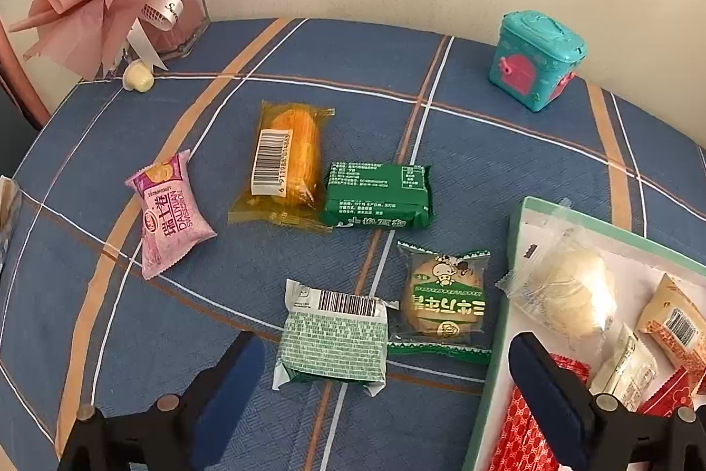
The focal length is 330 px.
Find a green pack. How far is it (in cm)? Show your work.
Location: (366, 194)
Edge pixels: (327, 194), (431, 197)
Size in the image = sqrt((431 - 327)^2 + (197 - 194)^2) = 104 px
True size: about 7.1 cm
Depth = focal length * true size / size in the image = 330 * 7.1 / 104 = 22.5 cm
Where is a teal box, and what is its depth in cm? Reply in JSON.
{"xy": [539, 54], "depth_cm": 23.8}
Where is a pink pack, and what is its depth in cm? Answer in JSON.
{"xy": [173, 223], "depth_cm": 19.6}
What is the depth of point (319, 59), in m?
0.313
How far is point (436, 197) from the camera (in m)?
0.243
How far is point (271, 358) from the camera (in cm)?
19.4
